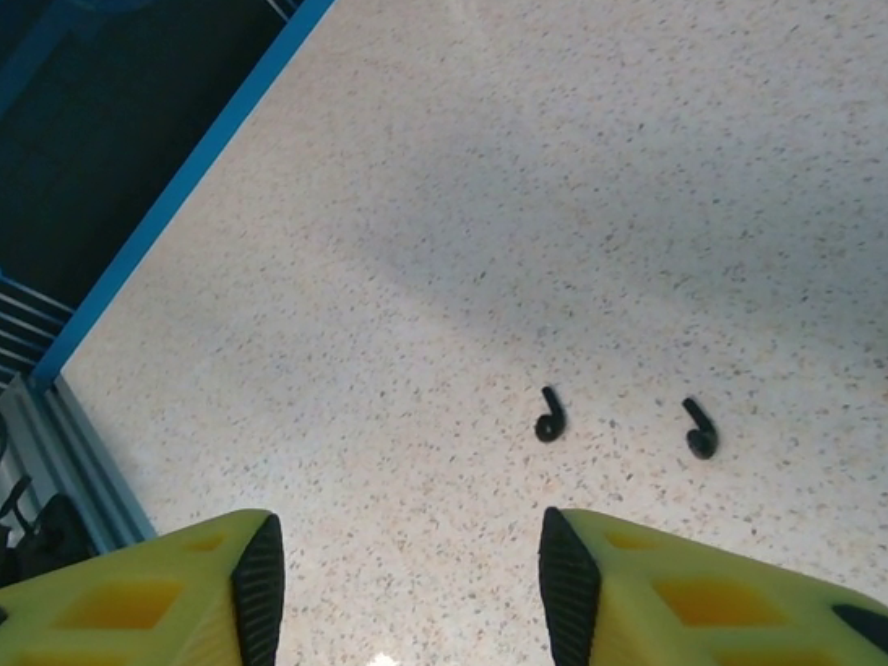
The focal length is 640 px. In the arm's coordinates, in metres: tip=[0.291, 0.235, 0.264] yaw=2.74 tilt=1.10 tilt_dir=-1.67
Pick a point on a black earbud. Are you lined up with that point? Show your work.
Black earbud: at (703, 439)
Spot straight below the gripper: (699, 643)
Offset right in the picture ≈ 0.023 m
Offset up in the picture ≈ 0.086 m
Picture right, in the arm's axes = (cos(yaw), sin(yaw)) = (cos(2.74), sin(2.74)) = (-0.920, 0.391)
Picture up, in the arm's axes = (-sin(yaw), cos(yaw)) = (-0.391, -0.920)
Move = offset right · picture right + offset up · picture up = 0.023 · (-0.920, 0.391) + 0.086 · (-0.391, -0.920) = (-0.055, -0.070) m
New position = tip + move = (0.291, 0.235) + (-0.055, -0.070) = (0.236, 0.165) m
Length of the move = √((-0.055)² + (-0.070)²) = 0.089 m
Lined up (within 0.02 m)? 0.089 ≥ 0.02, so no
